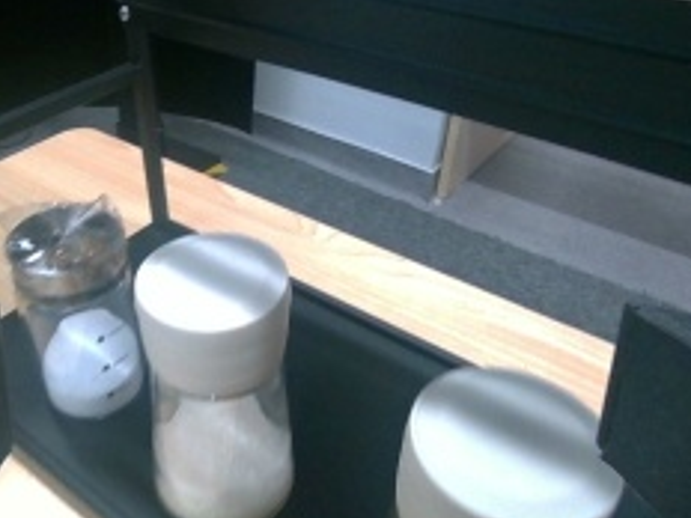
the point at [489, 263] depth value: 1.62m
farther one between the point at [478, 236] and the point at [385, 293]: the point at [478, 236]
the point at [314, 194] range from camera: 1.80m
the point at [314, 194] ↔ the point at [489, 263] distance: 0.50m
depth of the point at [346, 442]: 0.34m
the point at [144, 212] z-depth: 0.52m
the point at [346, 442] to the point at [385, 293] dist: 0.14m
